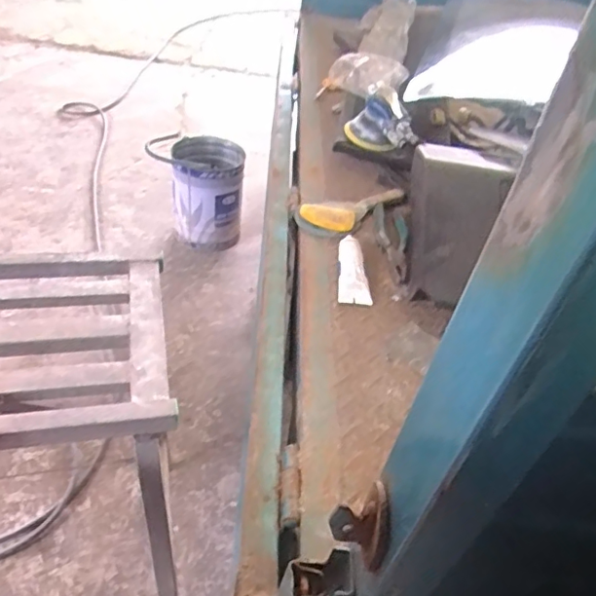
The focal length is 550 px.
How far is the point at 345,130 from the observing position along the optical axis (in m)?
1.215

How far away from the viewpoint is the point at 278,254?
96.0cm

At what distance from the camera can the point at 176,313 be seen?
1831 millimetres

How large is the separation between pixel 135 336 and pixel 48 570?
0.732m

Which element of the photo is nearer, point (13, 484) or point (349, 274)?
point (349, 274)

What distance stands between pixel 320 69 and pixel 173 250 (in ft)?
2.824

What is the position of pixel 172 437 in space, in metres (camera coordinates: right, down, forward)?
(-0.328, 0.367, 1.439)

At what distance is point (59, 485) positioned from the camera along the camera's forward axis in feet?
4.337

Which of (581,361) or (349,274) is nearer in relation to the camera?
(581,361)

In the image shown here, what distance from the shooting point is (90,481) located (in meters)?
1.333

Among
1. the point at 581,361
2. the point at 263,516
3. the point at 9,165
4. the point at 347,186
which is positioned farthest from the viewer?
the point at 9,165

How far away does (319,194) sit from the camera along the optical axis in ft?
3.489

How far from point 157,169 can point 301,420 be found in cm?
225.0

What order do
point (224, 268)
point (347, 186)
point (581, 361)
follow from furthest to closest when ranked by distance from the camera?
point (224, 268), point (347, 186), point (581, 361)

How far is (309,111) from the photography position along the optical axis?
1472 millimetres

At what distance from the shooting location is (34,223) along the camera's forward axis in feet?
7.266

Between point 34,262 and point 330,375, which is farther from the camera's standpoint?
point 34,262

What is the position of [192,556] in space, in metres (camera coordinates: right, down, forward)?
(-0.239, 0.584, 1.240)

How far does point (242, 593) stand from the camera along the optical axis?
0.530m

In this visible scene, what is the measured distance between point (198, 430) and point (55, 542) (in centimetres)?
41.7

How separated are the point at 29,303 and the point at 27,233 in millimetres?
1536

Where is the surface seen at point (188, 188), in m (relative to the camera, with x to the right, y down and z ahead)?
(-0.402, -0.402, 2.011)

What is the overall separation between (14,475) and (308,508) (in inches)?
40.73
